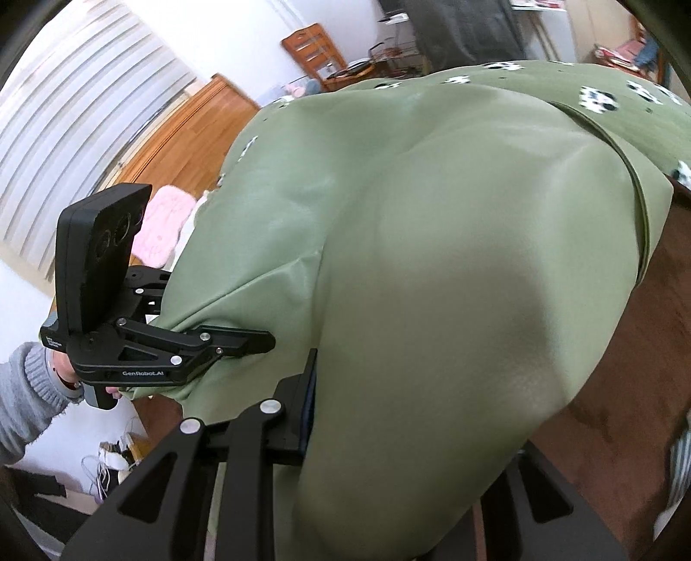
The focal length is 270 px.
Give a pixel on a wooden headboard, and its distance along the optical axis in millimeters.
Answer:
[186, 138], 890 millimeters

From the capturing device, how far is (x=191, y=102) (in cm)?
86.0

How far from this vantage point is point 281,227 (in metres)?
0.165

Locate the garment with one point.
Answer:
(454, 276)

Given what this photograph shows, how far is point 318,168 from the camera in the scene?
0.170 m

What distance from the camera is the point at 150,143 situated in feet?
2.572

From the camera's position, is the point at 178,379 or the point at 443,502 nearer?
the point at 443,502

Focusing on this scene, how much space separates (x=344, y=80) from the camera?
1277 mm

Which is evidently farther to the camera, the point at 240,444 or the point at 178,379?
the point at 178,379

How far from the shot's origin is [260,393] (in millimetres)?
121

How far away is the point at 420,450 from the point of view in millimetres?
53

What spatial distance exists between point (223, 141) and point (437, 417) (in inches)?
52.76

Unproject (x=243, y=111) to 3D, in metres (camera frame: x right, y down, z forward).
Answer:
(-0.515, -0.883, 1.047)

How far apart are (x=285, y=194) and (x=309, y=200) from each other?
1.8cm

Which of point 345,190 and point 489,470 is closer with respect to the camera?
point 489,470

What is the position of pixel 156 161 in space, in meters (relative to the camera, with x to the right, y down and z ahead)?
(-0.809, -0.539, 0.819)

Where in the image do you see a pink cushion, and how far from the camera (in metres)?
[159, 225], 0.806 metres

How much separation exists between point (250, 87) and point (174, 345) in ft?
5.131

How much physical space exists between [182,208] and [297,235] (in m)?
0.951

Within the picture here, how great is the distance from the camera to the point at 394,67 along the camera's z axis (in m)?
1.327
